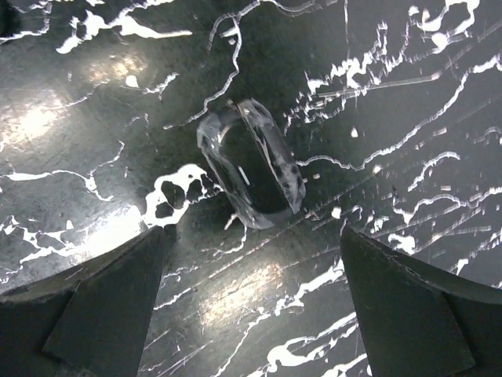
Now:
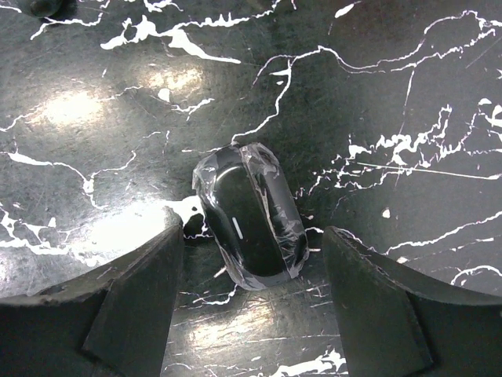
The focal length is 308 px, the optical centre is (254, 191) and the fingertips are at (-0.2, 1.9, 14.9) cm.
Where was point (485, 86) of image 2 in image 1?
out of view
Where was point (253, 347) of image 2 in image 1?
[274, 277]
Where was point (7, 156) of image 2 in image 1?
[7, 178]
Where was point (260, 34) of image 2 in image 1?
[202, 1]
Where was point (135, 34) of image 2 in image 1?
[86, 31]
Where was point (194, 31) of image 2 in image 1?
[141, 14]
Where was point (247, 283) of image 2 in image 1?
[257, 223]
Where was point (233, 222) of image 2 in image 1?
[240, 171]
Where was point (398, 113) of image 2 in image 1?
[343, 42]
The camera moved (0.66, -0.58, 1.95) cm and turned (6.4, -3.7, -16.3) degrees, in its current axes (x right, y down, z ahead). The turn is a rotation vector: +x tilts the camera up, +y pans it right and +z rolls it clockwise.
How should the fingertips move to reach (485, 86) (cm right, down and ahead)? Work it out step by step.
Same point in image 1: out of view, so can't triangulate
Depth by eye ≈ 15.5 cm
Right of the camera ≈ 11.8 cm
Down from the camera ≈ -5.4 cm
From the fingertips = (right, down, depth) − fingertips = (11.8, -5.4, 15.5) − (-0.2, 1.9, 14.9) = (12.0, -7.3, 0.6) cm
Between the fingers? no
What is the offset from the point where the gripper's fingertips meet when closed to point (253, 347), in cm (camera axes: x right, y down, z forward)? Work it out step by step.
Same point in image 1: (274, 277)
Lens distortion: small
Without the rotation = (274, 277) rotated by (-6.4, 3.7, 16.3) degrees = (264, 321)
Disparity in y = 321 − 347 = -26 px
Pixels from centre = 321 − 191 = 130 px
Depth = (focal length × move down − pixels from centre × move ahead) / disparity = (308 × (-0.58) − 130 × 1.95) / (-26) = (-178.64 − 253.5) / (-26) = -432.14 / (-26) = 16.6 cm
Right of the camera = (x − centre x) × depth / focal length = (253 − 254) × 16.6 / 308 = -0.1 cm
Down from the camera = (y − centre y) × depth / focal length = (347 − 191) × 16.6 / 308 = 8.4 cm
From the fingertips = (right, down, depth) − fingertips = (-0.1, 8.4, 16.6) − (-0.2, 1.9, 14.9) = (0.1, 6.5, 1.7) cm
Between the fingers? no
